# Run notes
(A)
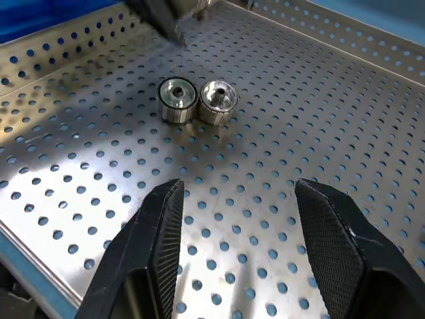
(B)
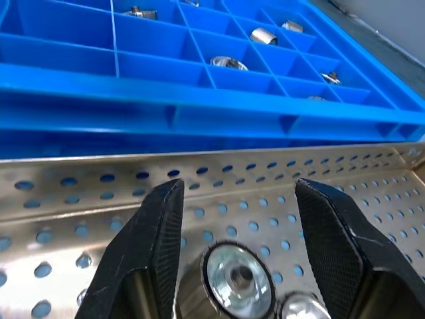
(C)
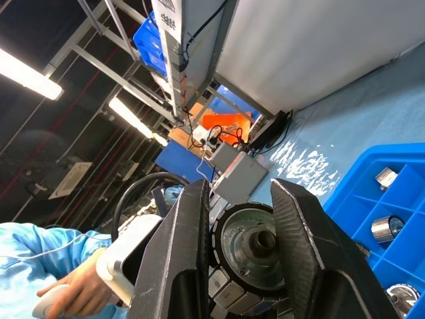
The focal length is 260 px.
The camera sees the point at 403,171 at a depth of 29.2 cm.
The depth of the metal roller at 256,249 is 9.0 cm.
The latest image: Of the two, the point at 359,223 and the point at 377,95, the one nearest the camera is the point at 359,223.
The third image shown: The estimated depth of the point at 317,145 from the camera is 69.3 cm.
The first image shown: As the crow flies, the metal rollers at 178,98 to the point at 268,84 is 12.0 cm.
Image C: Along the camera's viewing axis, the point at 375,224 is 27.9 cm out.
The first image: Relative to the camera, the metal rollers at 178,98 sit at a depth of 22.7 cm.
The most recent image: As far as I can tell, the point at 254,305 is 9.2 cm from the camera.
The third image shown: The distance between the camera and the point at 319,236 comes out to 6.5 cm.
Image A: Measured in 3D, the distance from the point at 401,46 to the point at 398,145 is 14.9 cm.
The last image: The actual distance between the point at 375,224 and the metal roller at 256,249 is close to 25.5 cm.
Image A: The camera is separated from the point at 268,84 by 29.4 cm.
